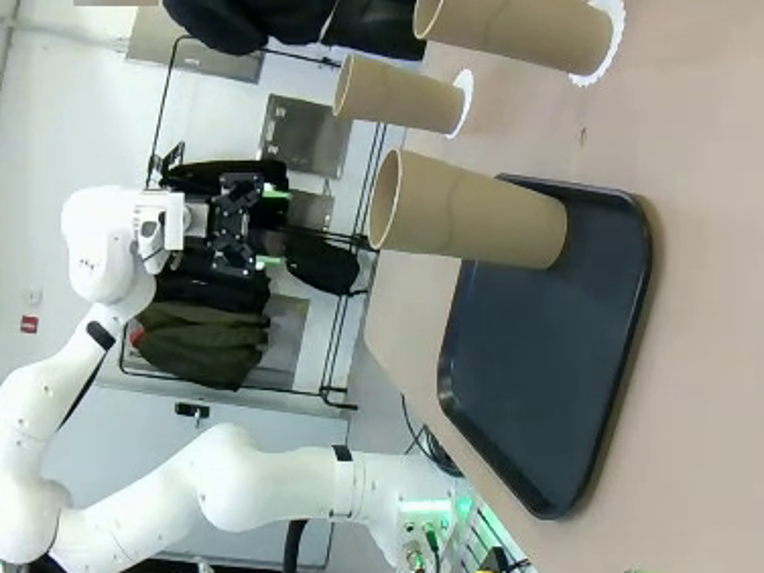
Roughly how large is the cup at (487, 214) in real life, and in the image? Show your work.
True size: about 17.0 cm
Opposite edges: (372, 195), (564, 227)
Size in the image = sqrt((564 - 372)^2 + (227 - 195)^2) = 195 px
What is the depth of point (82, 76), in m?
3.686
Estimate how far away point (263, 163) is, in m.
4.008
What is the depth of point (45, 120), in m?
3.704
